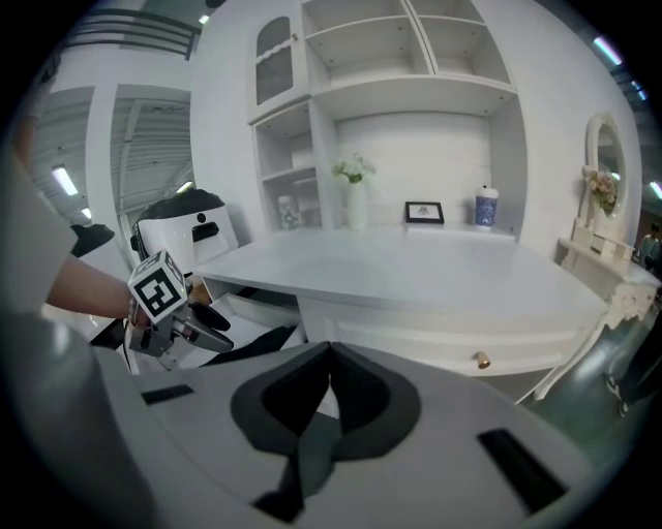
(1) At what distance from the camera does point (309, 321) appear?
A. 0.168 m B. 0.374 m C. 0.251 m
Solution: C
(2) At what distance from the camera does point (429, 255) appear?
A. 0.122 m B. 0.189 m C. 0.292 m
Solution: C
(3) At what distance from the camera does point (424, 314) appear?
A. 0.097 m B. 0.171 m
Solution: B
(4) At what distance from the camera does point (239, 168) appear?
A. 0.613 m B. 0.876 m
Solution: B
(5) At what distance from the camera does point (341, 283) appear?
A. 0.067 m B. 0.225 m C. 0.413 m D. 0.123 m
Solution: B
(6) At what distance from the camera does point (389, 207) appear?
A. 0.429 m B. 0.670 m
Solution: B
